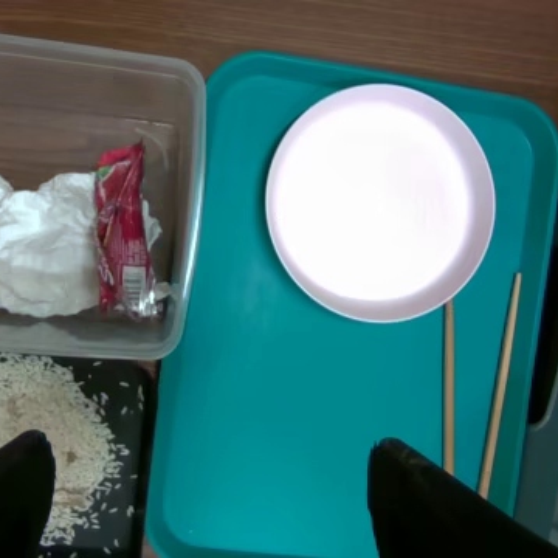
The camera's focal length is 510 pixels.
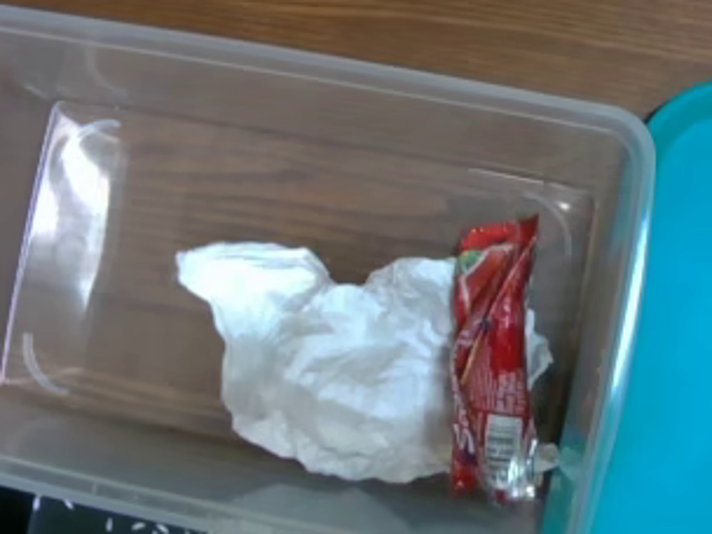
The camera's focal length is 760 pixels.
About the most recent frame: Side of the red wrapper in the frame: right.
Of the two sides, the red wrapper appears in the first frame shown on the left.
